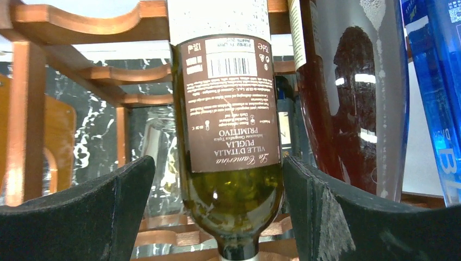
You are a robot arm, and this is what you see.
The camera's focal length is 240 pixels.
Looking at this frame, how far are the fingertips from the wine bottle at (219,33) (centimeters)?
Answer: Roughly 7.7 cm.
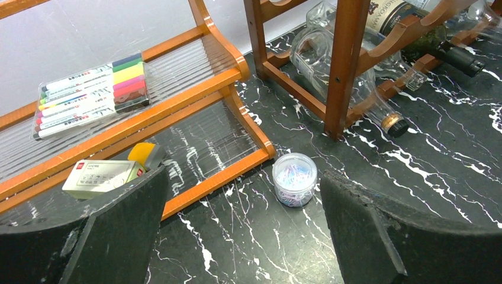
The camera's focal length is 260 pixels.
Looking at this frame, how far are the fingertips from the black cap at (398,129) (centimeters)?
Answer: Roughly 29.7 cm.
